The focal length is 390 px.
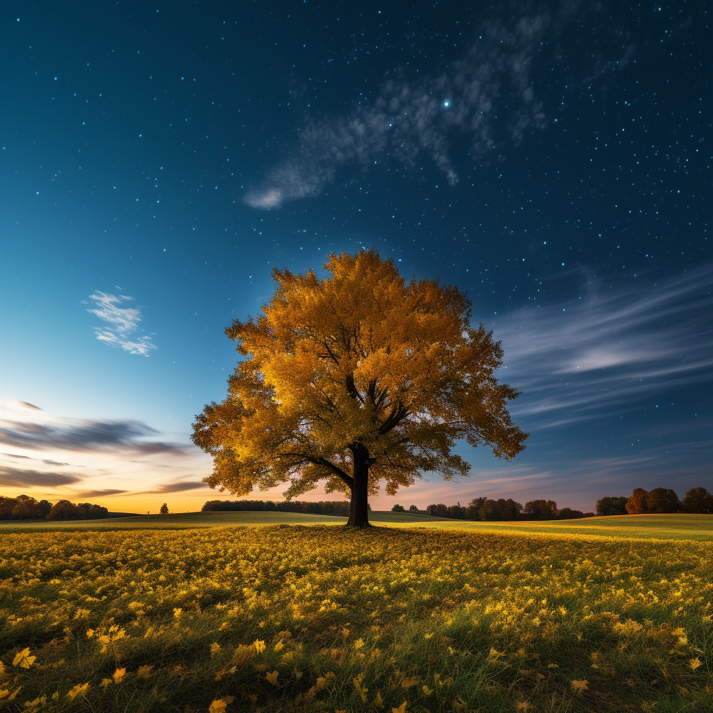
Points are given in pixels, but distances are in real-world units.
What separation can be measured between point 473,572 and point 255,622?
4.53 metres

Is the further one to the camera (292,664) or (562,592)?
(562,592)

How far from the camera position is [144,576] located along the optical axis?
6.78 metres

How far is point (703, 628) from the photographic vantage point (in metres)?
4.04

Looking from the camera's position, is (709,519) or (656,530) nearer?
(656,530)

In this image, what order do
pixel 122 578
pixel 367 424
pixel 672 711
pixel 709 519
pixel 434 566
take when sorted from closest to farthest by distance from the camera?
pixel 672 711, pixel 122 578, pixel 434 566, pixel 367 424, pixel 709 519

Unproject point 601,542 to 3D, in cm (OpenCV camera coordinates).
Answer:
(878, 668, 1393)

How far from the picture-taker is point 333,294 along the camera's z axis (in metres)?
15.9

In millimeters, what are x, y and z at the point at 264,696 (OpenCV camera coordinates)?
(-667, 2477, 2828)

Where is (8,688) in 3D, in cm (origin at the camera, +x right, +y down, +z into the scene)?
(-246, 235, 274)

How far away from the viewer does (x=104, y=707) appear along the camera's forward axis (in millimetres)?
2592

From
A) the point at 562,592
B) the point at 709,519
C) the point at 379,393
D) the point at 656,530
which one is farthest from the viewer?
the point at 709,519

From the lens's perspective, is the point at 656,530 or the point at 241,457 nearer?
the point at 241,457

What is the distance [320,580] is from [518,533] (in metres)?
15.7

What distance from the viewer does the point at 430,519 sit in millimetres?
46062

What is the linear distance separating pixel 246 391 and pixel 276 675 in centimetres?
1453

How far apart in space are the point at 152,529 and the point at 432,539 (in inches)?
547

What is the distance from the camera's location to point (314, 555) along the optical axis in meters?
9.14

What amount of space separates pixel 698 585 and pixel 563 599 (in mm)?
2857

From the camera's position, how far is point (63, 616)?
4.32m

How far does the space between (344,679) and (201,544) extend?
951 centimetres

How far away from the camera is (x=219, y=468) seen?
16.0m

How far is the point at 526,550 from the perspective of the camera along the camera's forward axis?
1076 centimetres
